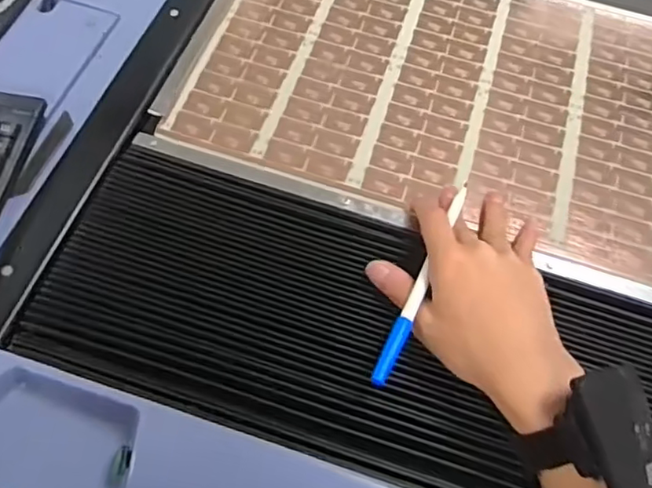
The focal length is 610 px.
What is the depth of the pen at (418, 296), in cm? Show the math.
Edges: (465, 189), (375, 386)
True span across the line of sight ~ 15.2 cm
Span in pixels = sqrt((465 - 375)**2 + (386 - 189)**2) = 217 px
Depth = focal length * true span / span in pixels = 610 * 15.2 / 217 = 42.7 cm
